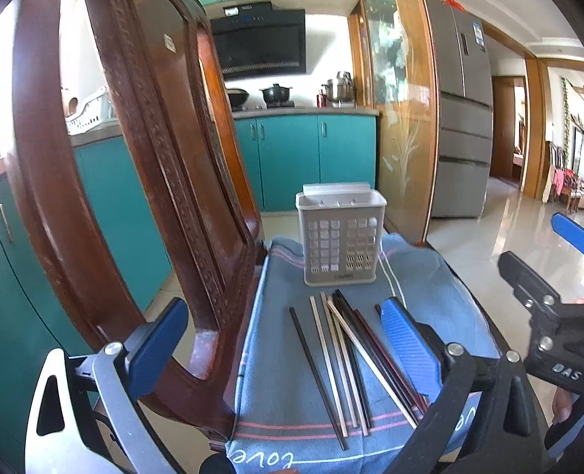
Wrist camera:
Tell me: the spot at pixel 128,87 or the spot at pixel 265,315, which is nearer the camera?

That's the spot at pixel 128,87.

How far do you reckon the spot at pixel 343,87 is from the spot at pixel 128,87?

Looks like 1947 mm.

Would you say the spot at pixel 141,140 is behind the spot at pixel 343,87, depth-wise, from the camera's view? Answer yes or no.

No

